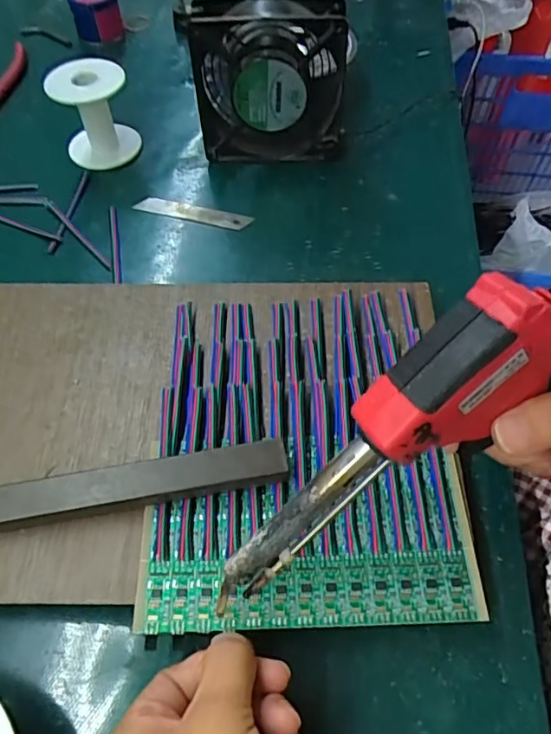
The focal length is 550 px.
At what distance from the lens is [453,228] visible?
1.491 ft

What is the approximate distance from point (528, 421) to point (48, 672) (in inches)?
10.24

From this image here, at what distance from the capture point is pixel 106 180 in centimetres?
49.3

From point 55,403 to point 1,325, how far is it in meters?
0.08

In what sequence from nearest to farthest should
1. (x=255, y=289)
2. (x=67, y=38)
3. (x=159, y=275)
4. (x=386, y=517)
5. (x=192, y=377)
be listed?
(x=386, y=517) → (x=192, y=377) → (x=255, y=289) → (x=159, y=275) → (x=67, y=38)

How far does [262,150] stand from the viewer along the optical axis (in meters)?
0.49

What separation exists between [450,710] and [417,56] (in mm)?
595

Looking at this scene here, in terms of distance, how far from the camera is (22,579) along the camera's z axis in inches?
10.61

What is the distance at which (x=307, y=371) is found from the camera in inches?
12.95

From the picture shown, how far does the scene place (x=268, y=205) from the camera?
1.535 feet

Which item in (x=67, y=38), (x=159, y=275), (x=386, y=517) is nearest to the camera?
(x=386, y=517)

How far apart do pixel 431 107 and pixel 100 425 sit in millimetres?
432

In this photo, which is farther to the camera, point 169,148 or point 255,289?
point 169,148

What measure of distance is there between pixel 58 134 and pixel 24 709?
1.515 feet

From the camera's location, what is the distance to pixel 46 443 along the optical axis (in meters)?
0.31

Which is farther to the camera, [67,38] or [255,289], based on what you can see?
[67,38]

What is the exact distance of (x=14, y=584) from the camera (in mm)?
268

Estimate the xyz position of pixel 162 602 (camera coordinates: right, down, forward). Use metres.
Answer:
(-0.054, 0.113, 0.263)

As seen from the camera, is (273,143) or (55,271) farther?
(273,143)

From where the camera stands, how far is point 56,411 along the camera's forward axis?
0.32m

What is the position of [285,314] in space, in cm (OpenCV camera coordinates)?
(0.6, -3.4, 35.1)

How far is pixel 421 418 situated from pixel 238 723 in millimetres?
131

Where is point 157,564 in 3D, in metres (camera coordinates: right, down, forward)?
(-0.059, 0.098, 0.272)
